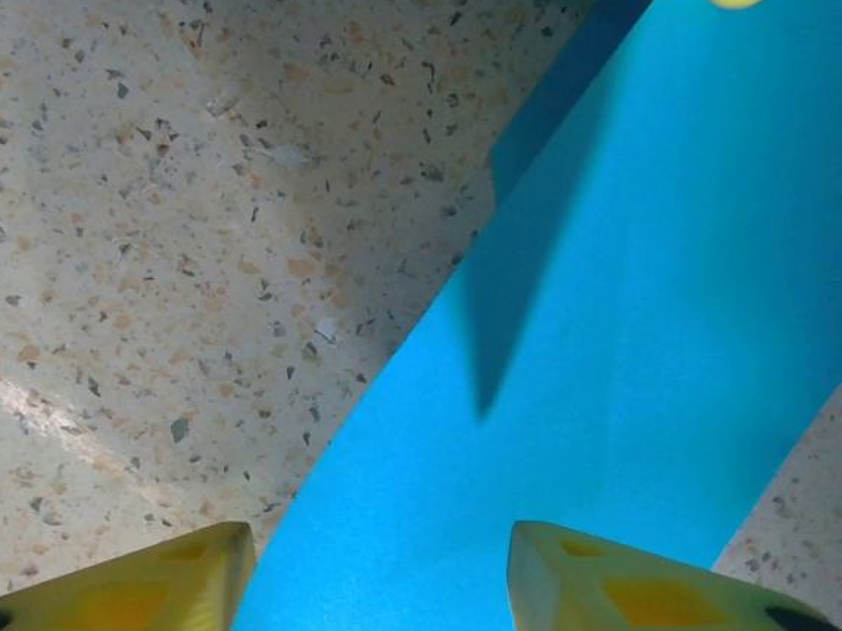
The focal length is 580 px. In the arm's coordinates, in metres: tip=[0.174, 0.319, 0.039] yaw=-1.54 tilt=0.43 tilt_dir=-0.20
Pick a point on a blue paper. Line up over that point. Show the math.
Blue paper: pixel (644, 302)
Spot straight below the gripper: (367, 497)
Error right in the image: about 0.057 m
Error up in the image: about 0.040 m
Image right, in the arm's axes = (cos(yaw), sin(yaw)) = (cos(-1.54), sin(-1.54)) = (0.031, -1.000)
Image up, in the arm's axes = (-sin(yaw), cos(yaw)) = (1.000, 0.031)
Move = error right * image right + error up * image up = 0.057 * (0.031, -1.000) + 0.040 * (1.000, 0.031) = (0.042, -0.056) m
Goal = tip + move = (0.174, 0.319) + (0.042, -0.056) = (0.216, 0.263) m
Distance to move = sqrt(0.042^2 + (-0.056)^2) = 0.070 m
Lined up before moving (within 0.02 m)? 0.070 >= 0.02, so no
